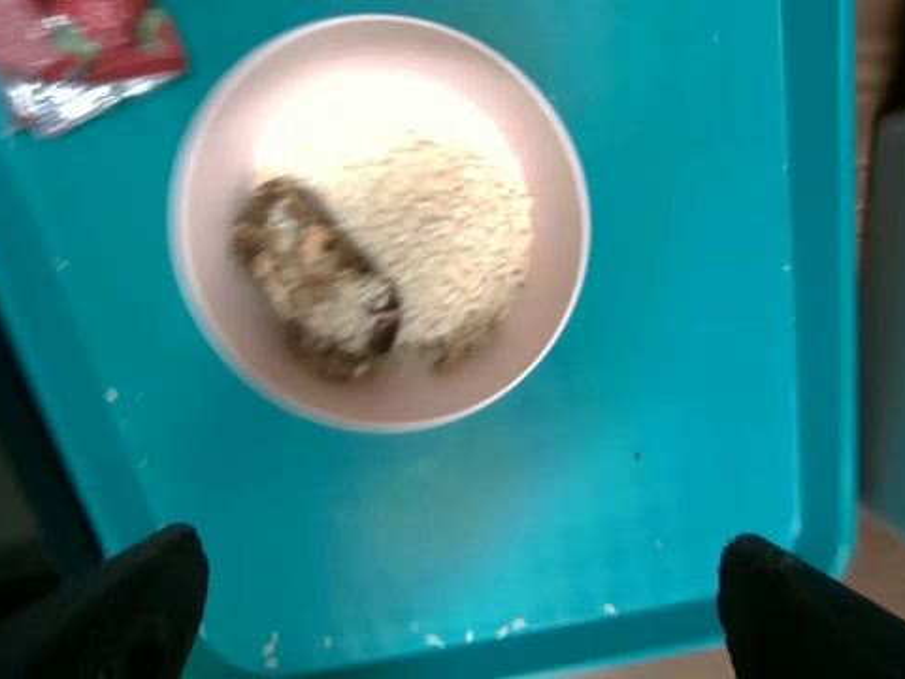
**Question:** If the gripper were to line up with the bowl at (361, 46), would it shift left or right? Answer in a sentence.
**Answer:** Measured against the claw, the bowl lies left.

**Question:** Is the bowl beyond where the jaws end up after a 4 in advance along their pointing direction?
**Answer:** Yep

**Question:** How far should the fingers shift up or down, in the wrist frame, to be in line with the bowl (inches)? Answer in a sentence.
**Answer:** Seen from the wrist camera, the bowl sits off the gripper axis vertically, at 2.8 in up.

